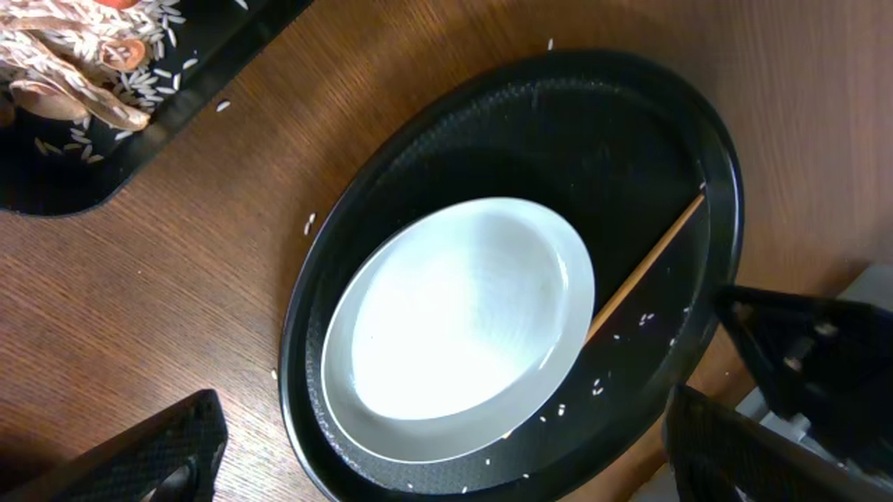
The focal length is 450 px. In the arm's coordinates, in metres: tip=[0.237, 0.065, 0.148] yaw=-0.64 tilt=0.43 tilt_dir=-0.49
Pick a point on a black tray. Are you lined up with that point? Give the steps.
Black tray: at (578, 131)
Going straight down, the gripper lands at: (324, 216)
Offset right in the picture: about 0.159 m
Offset up in the picture: about 0.030 m
Picture right, in the arm's axes = (cos(yaw), sin(yaw)) = (cos(-0.64), sin(-0.64)) = (0.802, -0.597)
Picture up, in the arm's axes = (-sin(yaw), cos(yaw)) = (0.597, 0.802)
Move = offset right * picture right + offset up * picture up = 0.159 * (0.802, -0.597) + 0.030 * (0.597, 0.802) = (0.145, -0.071) m
Goal = tip + move = (0.237, 0.065) + (0.145, -0.071) = (0.382, -0.006) m
Length of the move = sqrt(0.145^2 + (-0.071)^2) = 0.161 m
Lined up (within 0.02 m)? 0.161 >= 0.02, so no
